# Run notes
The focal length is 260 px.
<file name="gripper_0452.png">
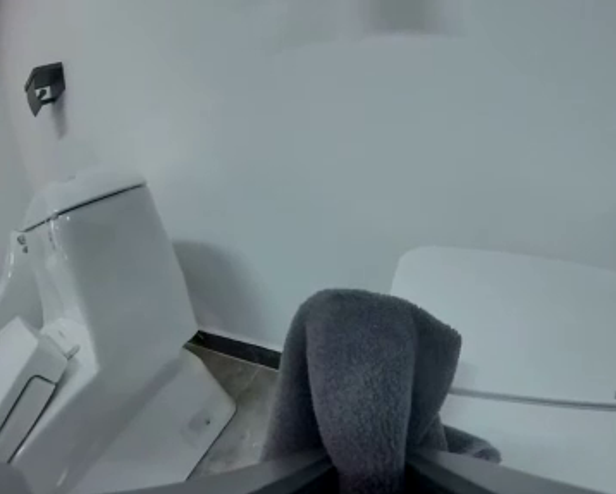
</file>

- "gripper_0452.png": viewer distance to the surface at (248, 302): 70.0 cm
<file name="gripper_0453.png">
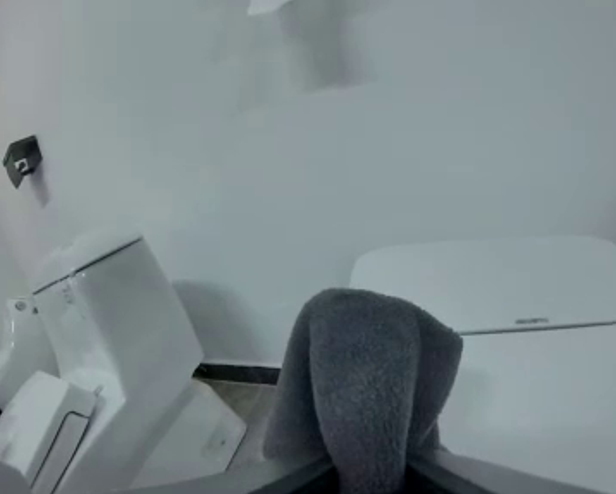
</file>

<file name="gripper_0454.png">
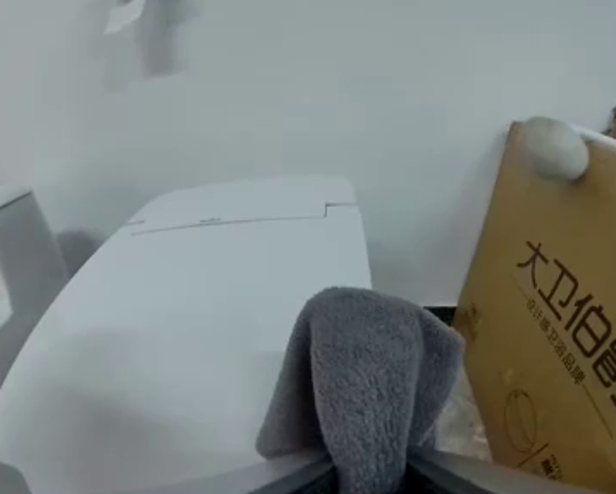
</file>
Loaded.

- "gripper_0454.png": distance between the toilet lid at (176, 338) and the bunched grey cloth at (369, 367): 18.0 cm
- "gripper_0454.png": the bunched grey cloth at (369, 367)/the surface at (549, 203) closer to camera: The bunched grey cloth at (369, 367)
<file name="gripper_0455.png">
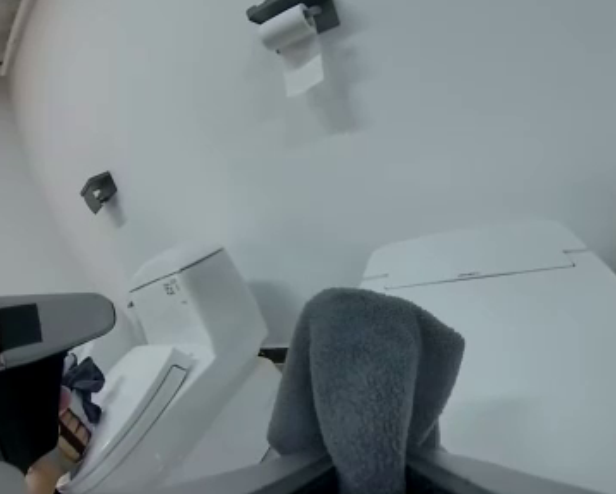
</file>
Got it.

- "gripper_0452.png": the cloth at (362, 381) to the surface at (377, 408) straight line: 1.2 cm
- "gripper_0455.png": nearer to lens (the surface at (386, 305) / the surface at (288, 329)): The surface at (386, 305)
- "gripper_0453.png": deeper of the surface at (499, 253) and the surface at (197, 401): The surface at (197, 401)
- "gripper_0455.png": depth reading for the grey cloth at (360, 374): 7.9 cm
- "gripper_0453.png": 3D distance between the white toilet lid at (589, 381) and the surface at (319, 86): 53.5 cm
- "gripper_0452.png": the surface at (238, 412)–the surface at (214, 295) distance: 34.9 cm
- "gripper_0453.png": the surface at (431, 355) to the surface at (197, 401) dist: 71.1 cm
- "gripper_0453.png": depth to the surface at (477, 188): 40.4 cm
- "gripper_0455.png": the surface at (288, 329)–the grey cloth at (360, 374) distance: 101.4 cm
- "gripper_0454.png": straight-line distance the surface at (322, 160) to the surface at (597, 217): 54.3 cm
